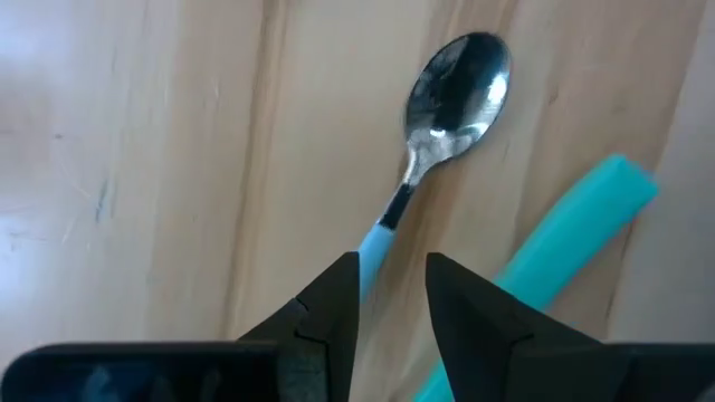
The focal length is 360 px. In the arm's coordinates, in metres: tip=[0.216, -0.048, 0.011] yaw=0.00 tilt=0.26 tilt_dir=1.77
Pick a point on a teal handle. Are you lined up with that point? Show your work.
Teal handle: at (564, 228)
Going straight down, the gripper lands at: (392, 252)
Gap right in the image: about 0.057 m
Gap up in the image: about 0.010 m
Image right, in the arm's axes = (cos(yaw), sin(yaw)) = (cos(0.00), sin(0.00)) = (1.000, 0.000)
Image up, in the arm's axes = (-sin(yaw), cos(yaw)) = (0.000, 1.000)
Move = gap right * image right + gap up * image up = 0.057 * (1.000, 0.000) + 0.010 * (0.000, 1.000) = (0.057, 0.010) m
Target = tip + move = (0.216, -0.048) + (0.057, 0.010) = (0.273, -0.038) m
Distance to move = sqrt(0.057^2 + 0.010^2) = 0.058 m
Lined up (within 0.02 m)? 0.058 >= 0.02, so no
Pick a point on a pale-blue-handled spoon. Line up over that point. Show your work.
Pale-blue-handled spoon: at (448, 101)
Going straight down, the gripper lands at: (392, 252)
Gap right in the image: about 0.019 m
Gap up in the image: about 0.052 m
Image right, in the arm's axes = (cos(yaw), sin(yaw)) = (cos(0.00), sin(0.00)) = (1.000, 0.000)
Image up, in the arm's axes = (-sin(yaw), cos(yaw)) = (0.000, 1.000)
Move = gap right * image right + gap up * image up = 0.019 * (1.000, 0.000) + 0.052 * (0.000, 1.000) = (0.019, 0.052) m
Target = tip + move = (0.216, -0.048) + (0.019, 0.052) = (0.235, 0.004) m
Distance to move = sqrt(0.019^2 + 0.052^2) = 0.055 m
Lined up to begin with (within 0.02 m)? 0.055 >= 0.02, so no
